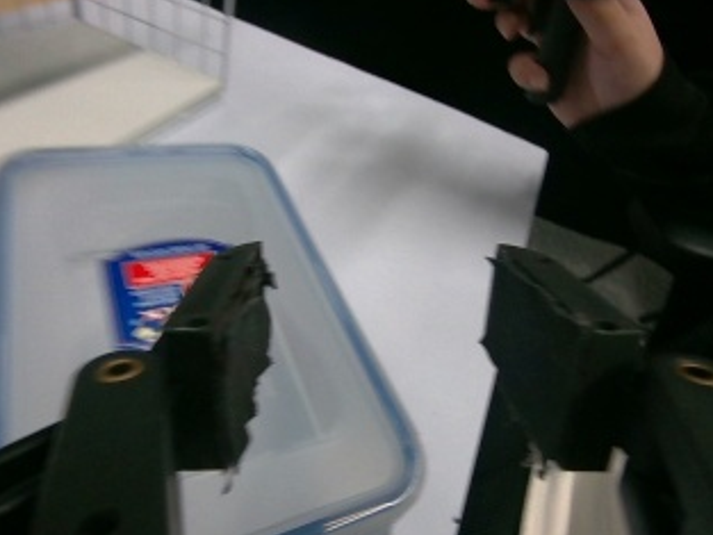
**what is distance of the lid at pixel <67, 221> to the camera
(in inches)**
7.3 inches

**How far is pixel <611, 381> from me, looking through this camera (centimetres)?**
7.6 centimetres

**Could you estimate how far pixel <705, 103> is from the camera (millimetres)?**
309 millimetres

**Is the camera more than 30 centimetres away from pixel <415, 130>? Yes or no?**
yes

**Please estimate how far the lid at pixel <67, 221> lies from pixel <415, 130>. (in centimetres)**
35.0 centimetres

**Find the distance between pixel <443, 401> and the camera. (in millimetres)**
261 millimetres

